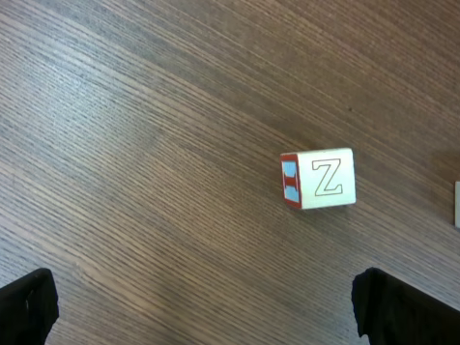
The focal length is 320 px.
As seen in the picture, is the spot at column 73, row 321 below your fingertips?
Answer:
yes
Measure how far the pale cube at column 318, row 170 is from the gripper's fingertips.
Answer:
9.6 cm
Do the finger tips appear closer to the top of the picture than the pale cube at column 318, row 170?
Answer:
no
